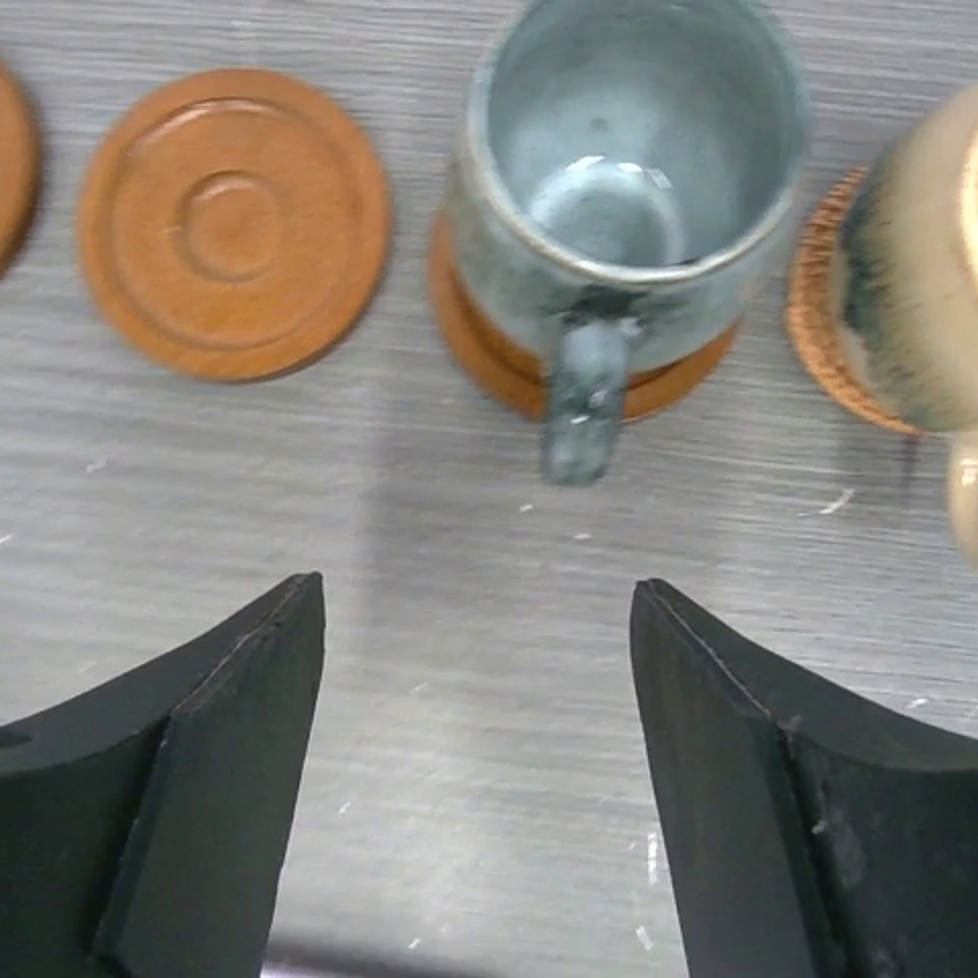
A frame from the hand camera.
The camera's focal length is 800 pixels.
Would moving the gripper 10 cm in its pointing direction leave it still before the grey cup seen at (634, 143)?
yes
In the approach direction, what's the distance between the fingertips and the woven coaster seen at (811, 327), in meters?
0.137 m.
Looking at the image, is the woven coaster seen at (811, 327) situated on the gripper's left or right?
It's right for the woven coaster seen at (811, 327).
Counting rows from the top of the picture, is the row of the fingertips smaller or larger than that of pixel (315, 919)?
The row number is smaller for the fingertips.
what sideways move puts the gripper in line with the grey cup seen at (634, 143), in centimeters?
5.0 cm right or so.
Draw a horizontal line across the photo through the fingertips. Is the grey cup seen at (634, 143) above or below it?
In the photo, the grey cup seen at (634, 143) is above the fingertips.
